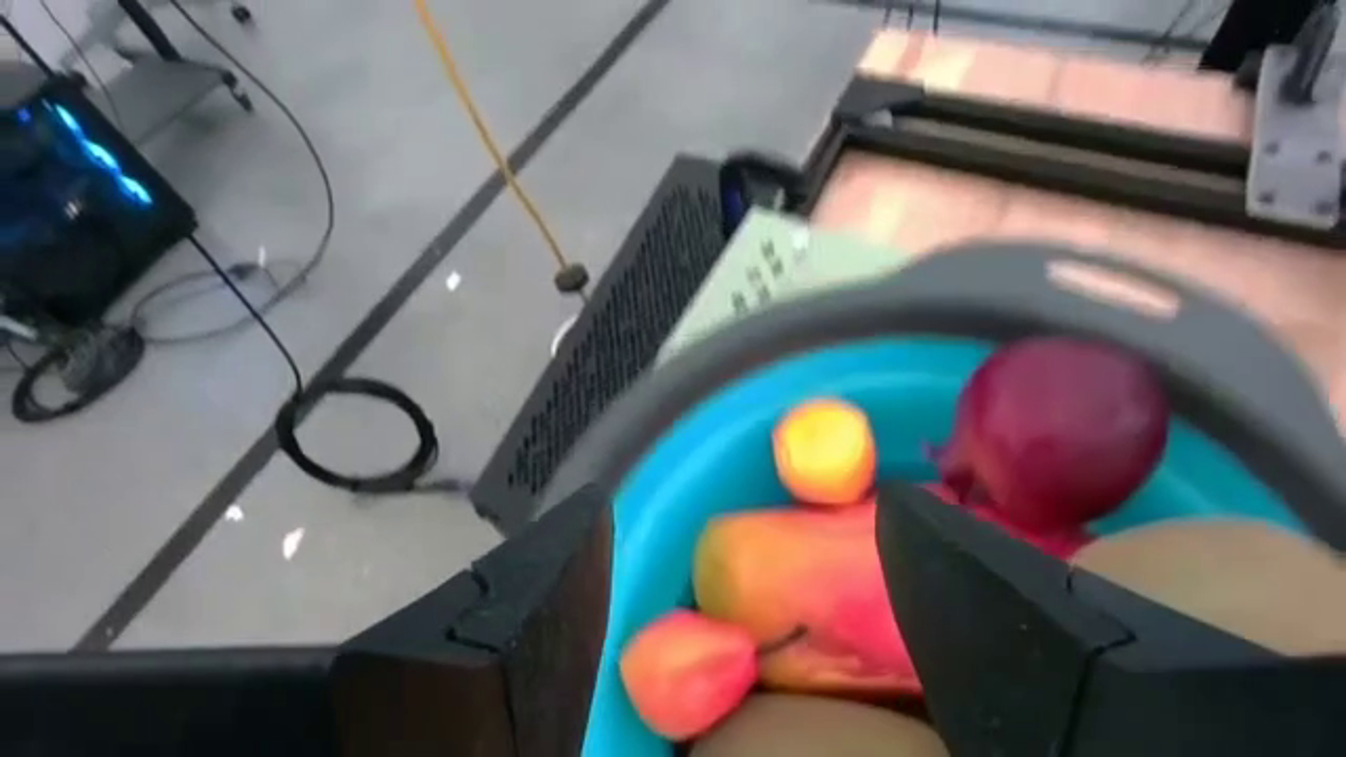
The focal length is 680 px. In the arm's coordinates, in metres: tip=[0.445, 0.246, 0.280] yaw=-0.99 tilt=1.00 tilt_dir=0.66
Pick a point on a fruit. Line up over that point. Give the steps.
Fruit: pixel (688, 659)
Going straight down, the gripper lands at: (758, 645)
Gap right in the picture ≈ -0.017 m
Gap up in the picture ≈ -0.003 m
Picture right, in the arm's axes = (cos(yaw), sin(yaw)) = (cos(-0.99), sin(-0.99)) = (0.549, -0.836)
Picture up, in the arm's axes = (-sin(yaw), cos(yaw)) = (0.836, 0.549)
Move = gap right × picture right + gap up × picture up = -0.017 × (0.549, -0.836) + (-0.003) × (0.836, 0.549) = (-0.012, 0.013) m
Goal = tip + move = (0.445, 0.246) + (-0.012, 0.013) = (0.433, 0.259) m
Length of the move = √((-0.012)² + 0.013²) = 0.018 m
Lined up already (within 0.02 m)? 0.018 < 0.02, so yes
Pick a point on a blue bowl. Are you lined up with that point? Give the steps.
Blue bowl: pixel (699, 472)
Going straight down, the gripper lands at: (758, 645)
Gap right in the picture ≈ -0.014 m
Gap up in the picture ≈ 0.050 m
Picture right, in the arm's axes = (cos(yaw), sin(yaw)) = (cos(-0.99), sin(-0.99)) = (0.549, -0.836)
Picture up, in the arm's axes = (-sin(yaw), cos(yaw)) = (0.836, 0.549)
Move = gap right × picture right + gap up × picture up = -0.014 × (0.549, -0.836) + 0.050 × (0.836, 0.549) = (0.034, 0.039) m
Goal = tip + move = (0.445, 0.246) + (0.034, 0.039) = (0.479, 0.285) m
Length of the move = √(0.034² + 0.039²) = 0.052 m
Lined up (within 0.02 m)? 0.052 ≥ 0.02, so no
